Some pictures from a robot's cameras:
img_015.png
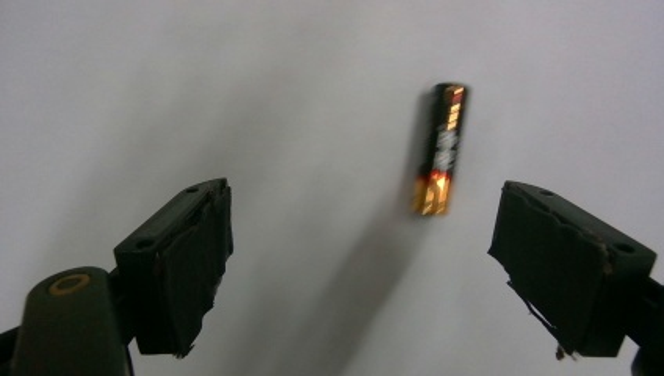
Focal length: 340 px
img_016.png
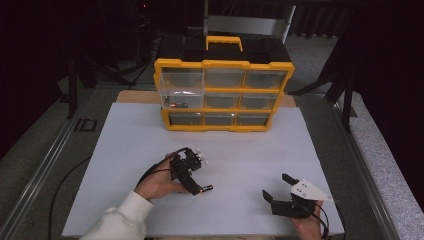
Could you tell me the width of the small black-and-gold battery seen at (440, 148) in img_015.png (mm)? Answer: 12
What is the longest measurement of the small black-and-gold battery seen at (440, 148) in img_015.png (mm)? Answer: 50
